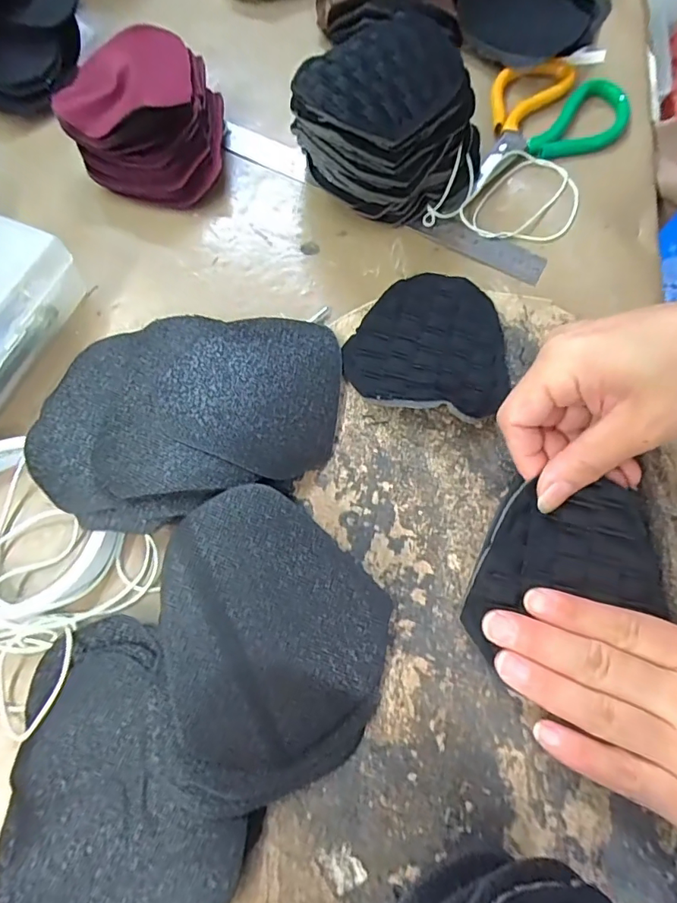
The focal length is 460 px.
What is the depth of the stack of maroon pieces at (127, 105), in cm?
32.9
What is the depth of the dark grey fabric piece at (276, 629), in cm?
20.0
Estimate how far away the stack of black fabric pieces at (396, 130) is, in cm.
30.6
